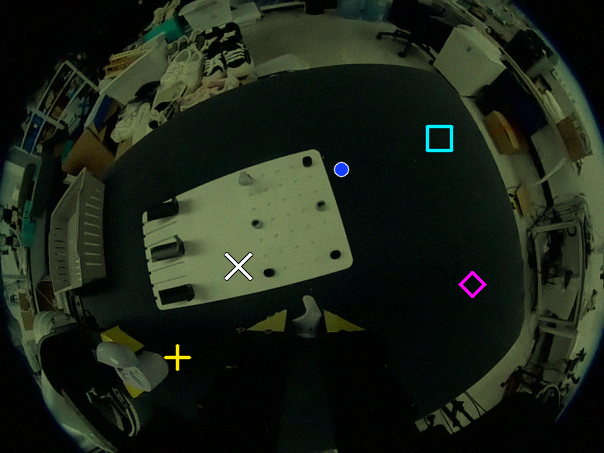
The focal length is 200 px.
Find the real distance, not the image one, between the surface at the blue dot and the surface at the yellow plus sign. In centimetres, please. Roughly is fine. The surface at the yellow plus sign lies at a distance from the surface at the blue dot of about 39 cm.
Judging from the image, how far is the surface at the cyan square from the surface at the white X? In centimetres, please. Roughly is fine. Going straight from the surface at the cyan square to the surface at the white X covers 38 cm.
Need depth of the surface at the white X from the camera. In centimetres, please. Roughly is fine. Seen from the camera, the surface at the white X lies at a depth of 24 cm.
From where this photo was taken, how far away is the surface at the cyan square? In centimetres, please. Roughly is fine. From the lens, the surface at the cyan square is about 26 cm away.
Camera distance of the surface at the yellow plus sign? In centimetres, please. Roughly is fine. The distance between the lens and the surface at the yellow plus sign is 23 cm.
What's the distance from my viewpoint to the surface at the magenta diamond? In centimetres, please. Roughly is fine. The z-distance from the camera to the surface at the magenta diamond is 23 cm.
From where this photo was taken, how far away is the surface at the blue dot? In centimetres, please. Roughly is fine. The camera depth at the surface at the blue dot is 25 cm.
